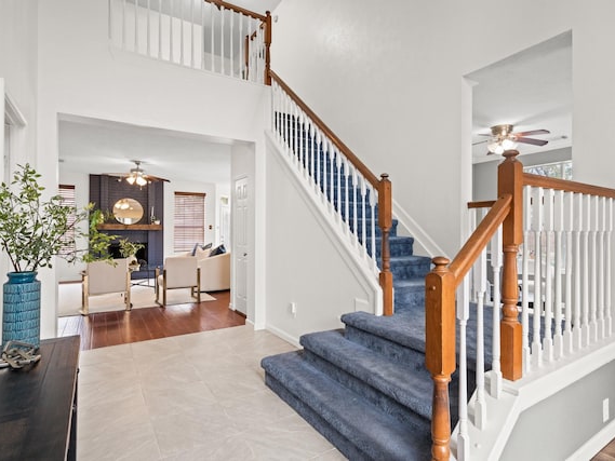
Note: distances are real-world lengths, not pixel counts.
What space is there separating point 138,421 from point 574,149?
11.9ft

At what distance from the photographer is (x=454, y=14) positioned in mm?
3472

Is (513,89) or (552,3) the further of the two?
(513,89)

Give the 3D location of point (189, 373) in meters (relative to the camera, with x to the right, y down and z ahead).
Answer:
(-1.07, 1.30, 3.38)

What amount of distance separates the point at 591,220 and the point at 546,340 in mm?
874

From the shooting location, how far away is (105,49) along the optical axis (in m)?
3.96

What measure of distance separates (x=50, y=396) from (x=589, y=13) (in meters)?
3.75

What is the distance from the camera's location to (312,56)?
6060 mm

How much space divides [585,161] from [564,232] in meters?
0.74

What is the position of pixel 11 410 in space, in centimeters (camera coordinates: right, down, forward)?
(-94, 57, 120)

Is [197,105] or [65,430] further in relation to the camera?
[197,105]

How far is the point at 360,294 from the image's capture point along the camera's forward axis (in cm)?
312

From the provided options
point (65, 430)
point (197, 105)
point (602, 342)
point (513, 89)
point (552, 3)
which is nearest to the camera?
point (65, 430)

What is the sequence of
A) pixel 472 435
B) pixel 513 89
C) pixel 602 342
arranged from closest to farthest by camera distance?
pixel 472 435, pixel 602 342, pixel 513 89

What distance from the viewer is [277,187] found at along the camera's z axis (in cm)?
453

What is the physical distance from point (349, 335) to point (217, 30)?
23.5ft

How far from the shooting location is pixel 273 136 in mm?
4660

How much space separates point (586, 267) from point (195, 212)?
1051cm

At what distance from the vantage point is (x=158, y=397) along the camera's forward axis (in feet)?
9.50

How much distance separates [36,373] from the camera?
1527 millimetres

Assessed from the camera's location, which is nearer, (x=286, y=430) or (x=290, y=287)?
(x=286, y=430)

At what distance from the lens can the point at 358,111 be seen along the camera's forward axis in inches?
192

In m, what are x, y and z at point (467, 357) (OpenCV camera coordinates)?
(0.89, 0.70, 1.98)
